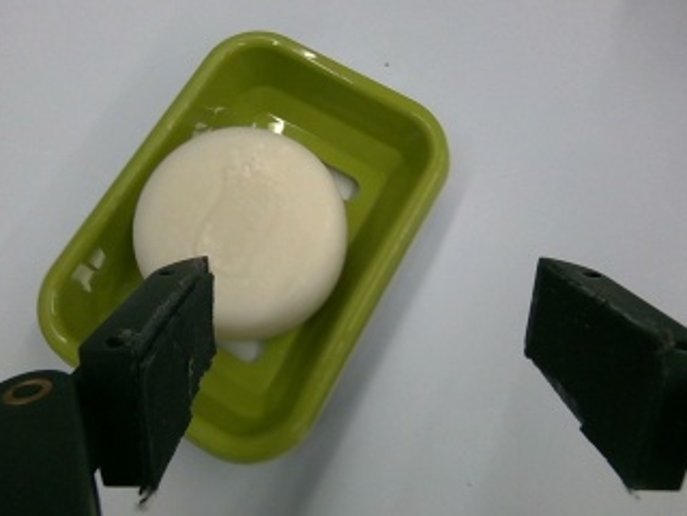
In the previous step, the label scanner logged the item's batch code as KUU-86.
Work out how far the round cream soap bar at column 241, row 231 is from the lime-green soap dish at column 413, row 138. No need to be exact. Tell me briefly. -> Looks like 0.07 meters.
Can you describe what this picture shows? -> A round cream bar of soap sits in a green soap dish on a white surface, with two dark gripper fingers in view.
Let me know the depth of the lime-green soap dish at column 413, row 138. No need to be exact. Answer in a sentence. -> It's roughly 0.17 meters from the lens.
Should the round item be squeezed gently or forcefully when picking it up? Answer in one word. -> Gently
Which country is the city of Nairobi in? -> Nairobi is in Kenya.
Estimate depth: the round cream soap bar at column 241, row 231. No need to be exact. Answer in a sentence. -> That's 0.14 meters.
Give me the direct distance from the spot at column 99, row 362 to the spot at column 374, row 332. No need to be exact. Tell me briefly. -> ~0.12 meters
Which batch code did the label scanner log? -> KUU-86
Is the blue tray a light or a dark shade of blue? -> It's green, not blue.
